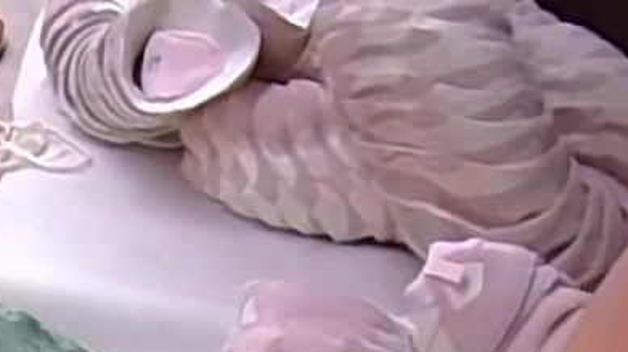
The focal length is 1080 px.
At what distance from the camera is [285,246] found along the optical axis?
128.9cm

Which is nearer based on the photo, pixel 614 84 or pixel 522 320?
pixel 522 320

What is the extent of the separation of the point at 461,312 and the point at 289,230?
403 mm

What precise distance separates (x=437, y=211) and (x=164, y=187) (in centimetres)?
40.1

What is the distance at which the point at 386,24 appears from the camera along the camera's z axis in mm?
1213

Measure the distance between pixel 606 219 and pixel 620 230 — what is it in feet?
0.091

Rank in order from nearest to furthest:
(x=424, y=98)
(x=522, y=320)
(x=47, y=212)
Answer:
(x=522, y=320)
(x=424, y=98)
(x=47, y=212)

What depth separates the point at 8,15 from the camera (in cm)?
193.4

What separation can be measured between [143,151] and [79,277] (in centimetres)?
32.1

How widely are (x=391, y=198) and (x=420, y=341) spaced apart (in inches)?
11.20

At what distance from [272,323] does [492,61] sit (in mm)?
420

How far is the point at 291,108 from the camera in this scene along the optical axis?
1215 millimetres

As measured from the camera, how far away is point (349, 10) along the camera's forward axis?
4.118 feet

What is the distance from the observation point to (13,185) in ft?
4.344

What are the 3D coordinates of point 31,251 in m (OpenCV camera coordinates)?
(-0.319, 0.086, 1.194)

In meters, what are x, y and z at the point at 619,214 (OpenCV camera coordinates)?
(0.327, 0.041, 1.225)

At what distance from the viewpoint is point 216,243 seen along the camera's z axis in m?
1.282

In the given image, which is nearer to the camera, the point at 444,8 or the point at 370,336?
the point at 370,336

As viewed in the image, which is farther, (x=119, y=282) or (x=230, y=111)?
(x=230, y=111)

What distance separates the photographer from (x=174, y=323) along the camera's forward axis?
1.141m

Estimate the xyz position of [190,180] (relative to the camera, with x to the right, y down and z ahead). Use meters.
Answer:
(-0.163, 0.007, 1.418)

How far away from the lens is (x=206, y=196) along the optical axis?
4.536 feet

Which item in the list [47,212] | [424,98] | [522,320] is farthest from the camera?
[47,212]
